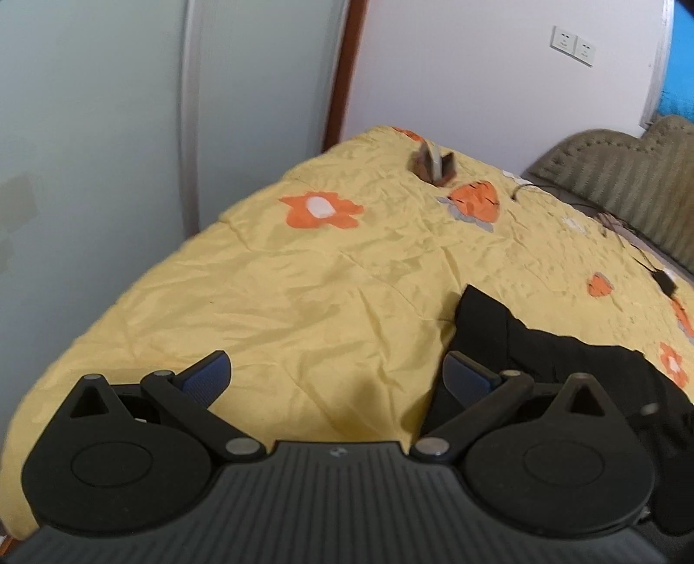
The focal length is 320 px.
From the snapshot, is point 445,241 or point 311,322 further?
point 445,241

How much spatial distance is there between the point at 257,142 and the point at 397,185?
1.555 feet

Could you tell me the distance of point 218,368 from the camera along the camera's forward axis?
0.393 ft

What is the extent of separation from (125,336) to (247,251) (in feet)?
0.430

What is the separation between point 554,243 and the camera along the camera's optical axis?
17.90 inches

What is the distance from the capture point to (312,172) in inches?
17.04

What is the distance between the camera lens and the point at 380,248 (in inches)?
12.80

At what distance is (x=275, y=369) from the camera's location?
0.199 meters

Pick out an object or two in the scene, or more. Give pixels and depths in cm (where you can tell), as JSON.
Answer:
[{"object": "plug", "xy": [663, 280]}, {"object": "olive padded headboard", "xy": [629, 181]}, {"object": "pants", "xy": [542, 356], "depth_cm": 23.6}]

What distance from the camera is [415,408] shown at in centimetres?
19.5

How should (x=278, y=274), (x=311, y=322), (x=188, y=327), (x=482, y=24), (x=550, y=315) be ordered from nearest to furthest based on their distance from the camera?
(x=188, y=327) < (x=311, y=322) < (x=278, y=274) < (x=550, y=315) < (x=482, y=24)

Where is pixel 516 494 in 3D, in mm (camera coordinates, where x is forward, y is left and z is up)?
(42, -33, -40)

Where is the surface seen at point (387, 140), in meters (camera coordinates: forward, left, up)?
(0.672, -0.110, 0.299)

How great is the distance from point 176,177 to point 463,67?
0.983 m

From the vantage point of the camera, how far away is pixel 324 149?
1.223 m

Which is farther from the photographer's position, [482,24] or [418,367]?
[482,24]

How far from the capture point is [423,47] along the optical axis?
903 mm

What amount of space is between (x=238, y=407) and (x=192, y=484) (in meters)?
0.134
